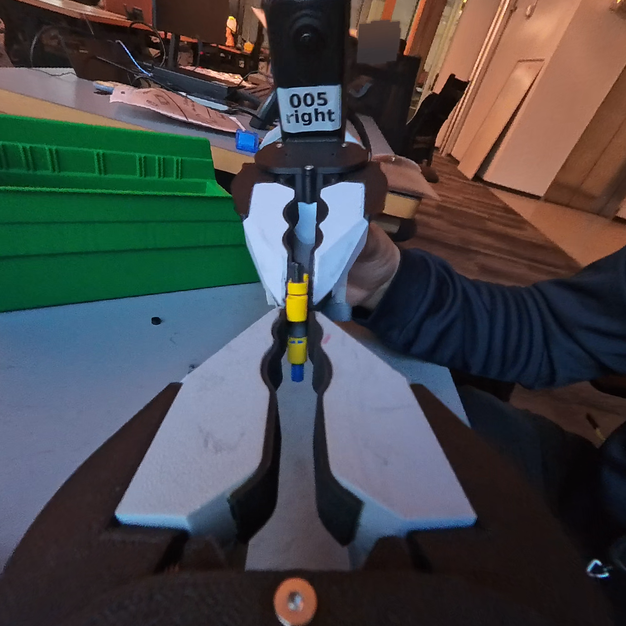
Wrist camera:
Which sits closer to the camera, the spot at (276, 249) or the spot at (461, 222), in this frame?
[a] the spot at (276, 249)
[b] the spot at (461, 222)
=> a
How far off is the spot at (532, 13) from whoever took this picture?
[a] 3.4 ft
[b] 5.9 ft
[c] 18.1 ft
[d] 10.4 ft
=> c
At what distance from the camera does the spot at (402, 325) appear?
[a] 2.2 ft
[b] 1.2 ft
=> b
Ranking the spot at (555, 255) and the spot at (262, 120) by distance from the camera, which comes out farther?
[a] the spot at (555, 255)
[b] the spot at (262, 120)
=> a
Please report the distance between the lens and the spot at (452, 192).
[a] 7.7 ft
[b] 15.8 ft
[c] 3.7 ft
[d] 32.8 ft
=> b
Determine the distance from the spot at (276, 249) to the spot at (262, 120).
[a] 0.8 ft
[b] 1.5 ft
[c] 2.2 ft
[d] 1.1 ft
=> c
